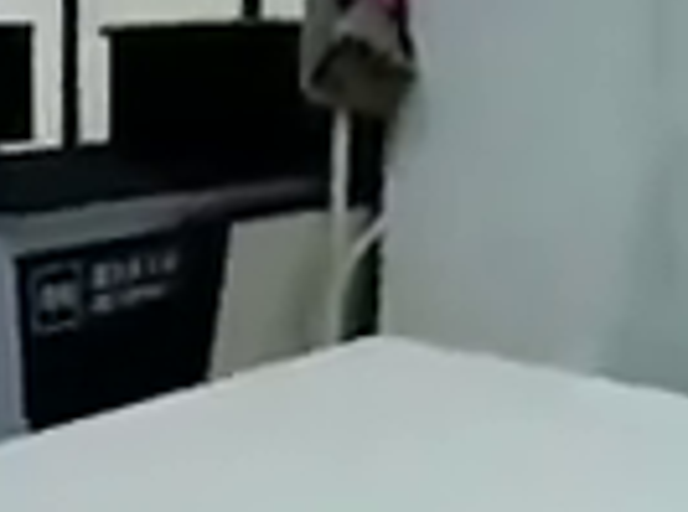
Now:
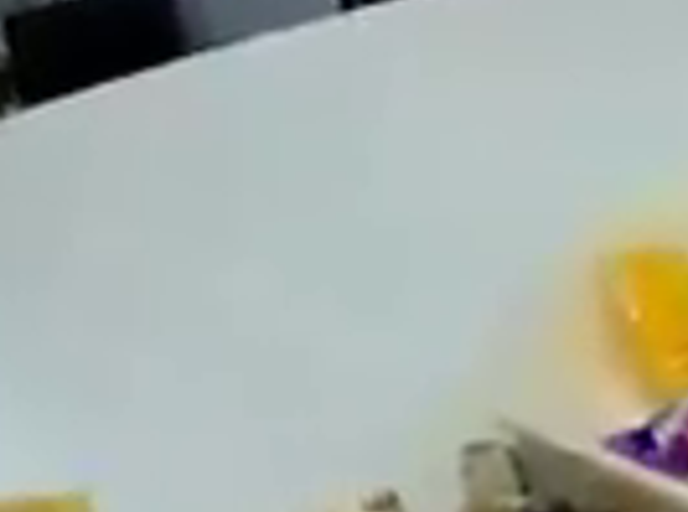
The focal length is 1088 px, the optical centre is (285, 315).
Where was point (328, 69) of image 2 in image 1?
out of view
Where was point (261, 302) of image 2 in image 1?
out of view
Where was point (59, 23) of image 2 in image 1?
out of view
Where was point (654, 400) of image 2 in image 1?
out of view
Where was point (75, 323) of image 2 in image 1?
out of view
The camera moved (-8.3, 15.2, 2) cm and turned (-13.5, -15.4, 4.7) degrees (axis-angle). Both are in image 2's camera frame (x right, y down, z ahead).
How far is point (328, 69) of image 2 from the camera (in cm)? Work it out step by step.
In image 1: out of view, so can't triangulate
Depth ≈ 62.0 cm
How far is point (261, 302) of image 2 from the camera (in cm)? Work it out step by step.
In image 1: out of view, so can't triangulate
Depth ≈ 34.2 cm
